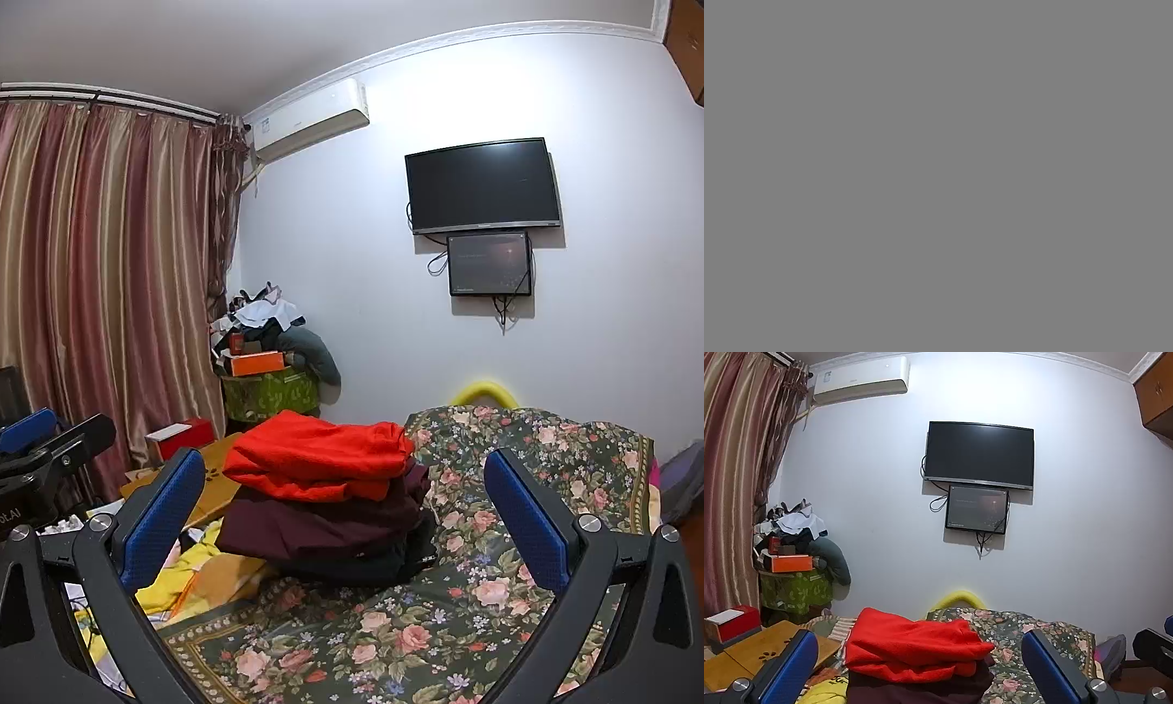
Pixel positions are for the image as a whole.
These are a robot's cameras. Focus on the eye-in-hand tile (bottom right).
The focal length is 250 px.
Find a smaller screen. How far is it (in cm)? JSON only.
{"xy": [975, 511], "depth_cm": 150.0}
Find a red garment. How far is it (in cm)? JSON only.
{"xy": [914, 645], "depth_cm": 37.8}
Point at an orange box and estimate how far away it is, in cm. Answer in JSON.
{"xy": [790, 563], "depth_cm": 134.9}
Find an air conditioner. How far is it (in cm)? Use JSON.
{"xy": [859, 380], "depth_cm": 150.5}
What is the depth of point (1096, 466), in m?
1.333
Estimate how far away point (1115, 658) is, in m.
1.167
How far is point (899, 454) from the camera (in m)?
1.631
